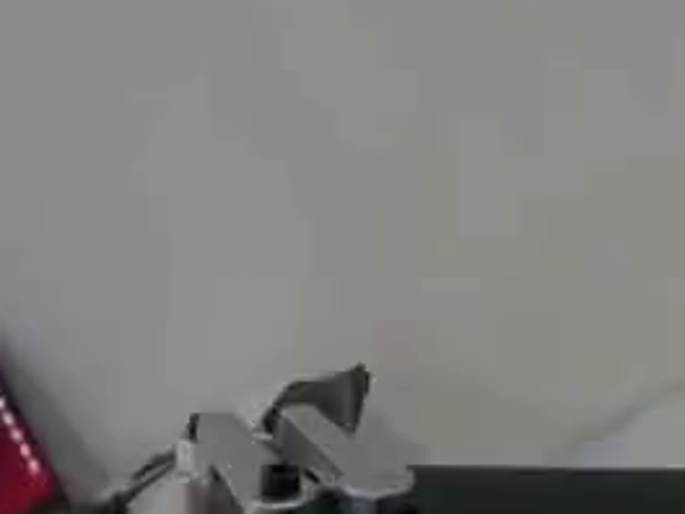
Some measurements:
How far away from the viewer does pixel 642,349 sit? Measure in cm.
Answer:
I'd say 71.4 centimeters.
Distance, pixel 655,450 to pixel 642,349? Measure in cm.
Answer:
That's roughly 9.0 centimeters.
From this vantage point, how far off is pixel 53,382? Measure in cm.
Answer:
89.6 centimeters.
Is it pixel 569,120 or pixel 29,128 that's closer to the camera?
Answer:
Pixel 569,120 sits closer.
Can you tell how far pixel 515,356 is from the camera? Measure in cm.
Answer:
75.1 centimeters from the camera.
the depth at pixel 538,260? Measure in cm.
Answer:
The depth is 71.5 centimeters.
